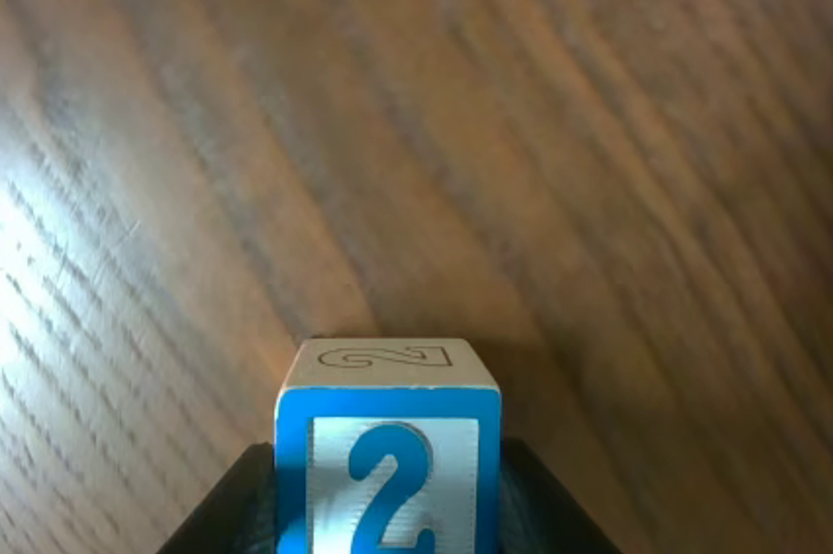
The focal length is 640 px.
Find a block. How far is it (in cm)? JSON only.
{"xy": [389, 400], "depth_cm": 8.3}
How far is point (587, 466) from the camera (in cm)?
11.6
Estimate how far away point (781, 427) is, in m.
0.115
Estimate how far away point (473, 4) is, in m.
0.109
